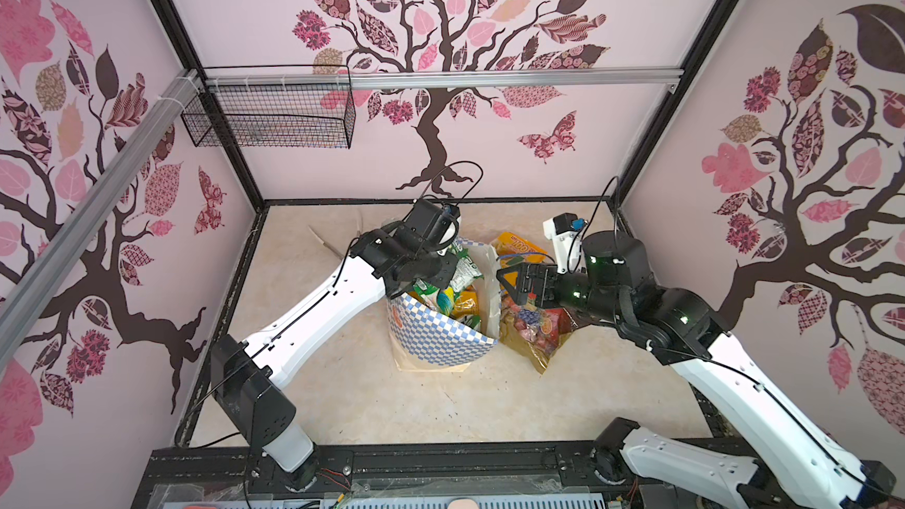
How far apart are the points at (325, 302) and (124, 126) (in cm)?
58.5
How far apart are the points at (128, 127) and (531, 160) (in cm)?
100.9
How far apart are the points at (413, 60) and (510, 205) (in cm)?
54.0
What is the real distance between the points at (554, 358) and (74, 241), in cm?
93.7
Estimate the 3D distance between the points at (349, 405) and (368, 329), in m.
0.188
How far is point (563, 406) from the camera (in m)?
0.840
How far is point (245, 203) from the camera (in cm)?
122.3
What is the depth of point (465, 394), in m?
0.854
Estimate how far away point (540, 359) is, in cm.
83.6
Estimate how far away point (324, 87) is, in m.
0.929
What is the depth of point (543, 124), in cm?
107.8
